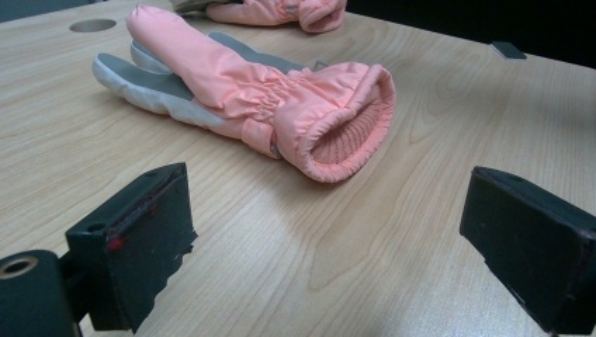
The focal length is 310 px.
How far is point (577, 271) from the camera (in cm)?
6.0
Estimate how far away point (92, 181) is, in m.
0.17
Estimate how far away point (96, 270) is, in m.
0.06
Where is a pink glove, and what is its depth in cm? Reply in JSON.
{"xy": [316, 14], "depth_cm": 33.4}
